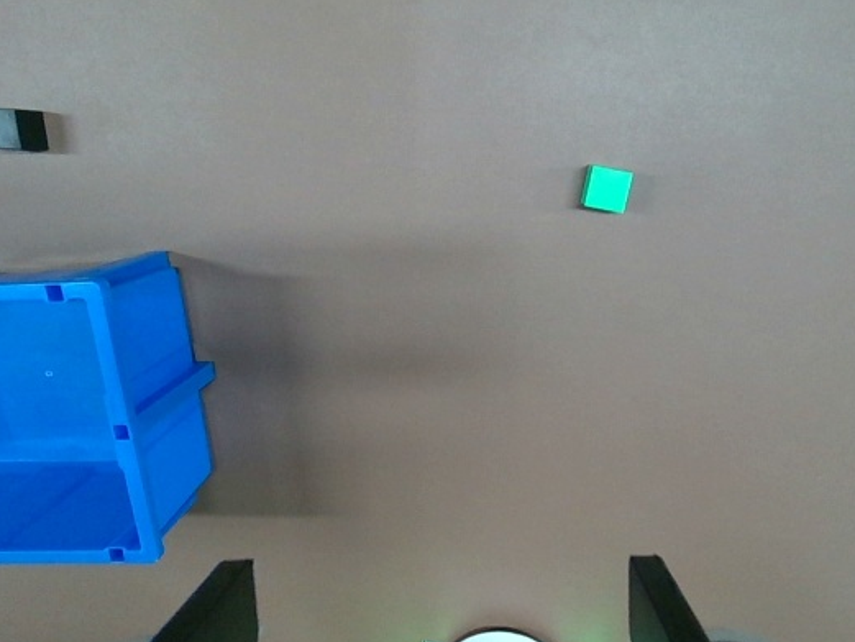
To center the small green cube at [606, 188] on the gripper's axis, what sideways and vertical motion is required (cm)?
12.0cm right and 14.3cm up

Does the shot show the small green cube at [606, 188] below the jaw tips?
no

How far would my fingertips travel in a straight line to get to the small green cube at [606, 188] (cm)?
roughly 44.5cm

